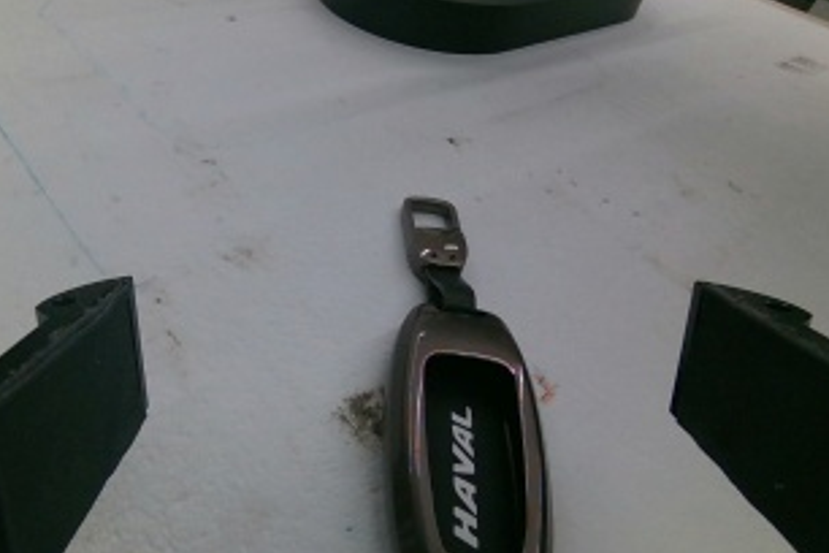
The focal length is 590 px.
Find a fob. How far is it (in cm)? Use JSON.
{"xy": [461, 424], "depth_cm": 15.8}
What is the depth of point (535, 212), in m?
0.25
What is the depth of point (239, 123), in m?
0.27
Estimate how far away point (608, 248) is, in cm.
24.4
